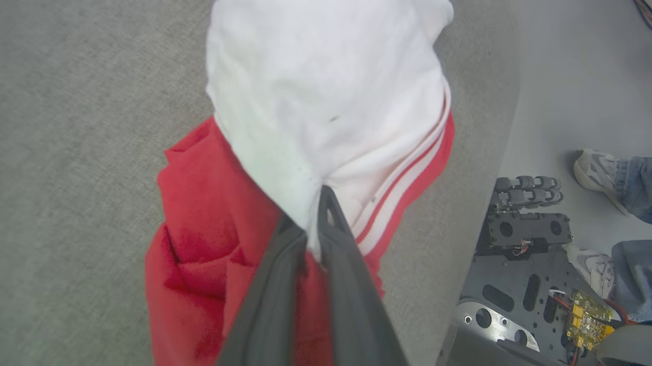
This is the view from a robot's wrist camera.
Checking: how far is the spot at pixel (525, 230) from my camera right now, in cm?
roughly 41.7 centimeters
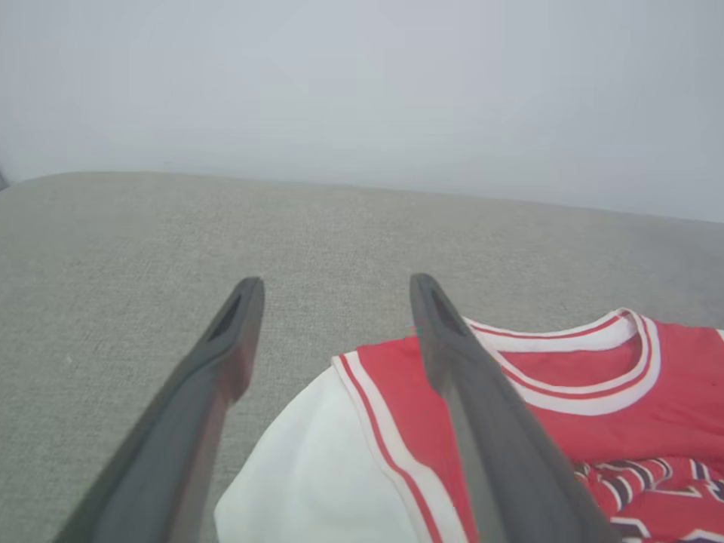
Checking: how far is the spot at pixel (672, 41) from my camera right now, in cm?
roughly 48.9 centimeters
